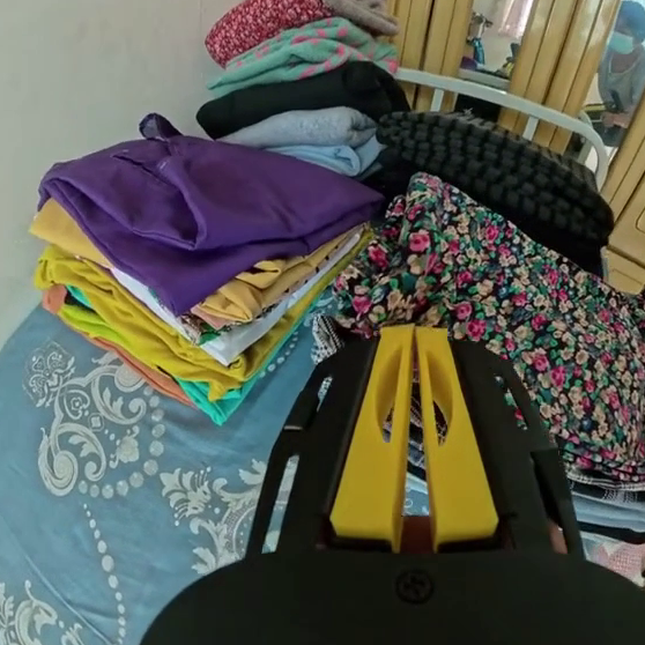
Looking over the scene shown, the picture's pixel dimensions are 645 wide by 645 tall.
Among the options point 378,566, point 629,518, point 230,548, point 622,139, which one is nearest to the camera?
point 378,566

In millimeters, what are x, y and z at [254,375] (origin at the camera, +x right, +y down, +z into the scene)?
(-74, 54, 350)

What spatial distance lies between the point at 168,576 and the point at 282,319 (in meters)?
0.320

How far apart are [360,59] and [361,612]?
696 millimetres

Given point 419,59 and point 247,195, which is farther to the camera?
point 419,59

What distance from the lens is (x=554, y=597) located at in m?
0.032

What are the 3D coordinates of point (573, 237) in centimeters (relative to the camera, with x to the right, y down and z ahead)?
(36.6, -13.8, 38.0)

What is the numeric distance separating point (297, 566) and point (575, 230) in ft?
1.717

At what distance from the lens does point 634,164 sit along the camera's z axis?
59.0 centimetres

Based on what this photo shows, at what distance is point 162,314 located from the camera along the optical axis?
0.296m

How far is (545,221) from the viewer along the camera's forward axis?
394 millimetres

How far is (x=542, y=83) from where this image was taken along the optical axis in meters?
0.618

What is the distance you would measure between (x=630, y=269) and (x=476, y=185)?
0.916 metres

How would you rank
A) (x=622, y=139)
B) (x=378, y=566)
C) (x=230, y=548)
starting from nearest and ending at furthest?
1. (x=378, y=566)
2. (x=230, y=548)
3. (x=622, y=139)

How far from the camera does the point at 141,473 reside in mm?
358

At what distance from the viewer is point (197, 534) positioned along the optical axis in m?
0.309

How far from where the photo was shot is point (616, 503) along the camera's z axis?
157 mm

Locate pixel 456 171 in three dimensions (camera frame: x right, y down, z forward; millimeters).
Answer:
(193, -238, 445)

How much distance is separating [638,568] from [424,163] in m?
1.311

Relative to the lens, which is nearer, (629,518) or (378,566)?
(378,566)

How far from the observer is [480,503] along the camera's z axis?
0.189 ft

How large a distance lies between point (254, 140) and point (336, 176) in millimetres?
265

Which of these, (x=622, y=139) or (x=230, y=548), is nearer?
(x=230, y=548)
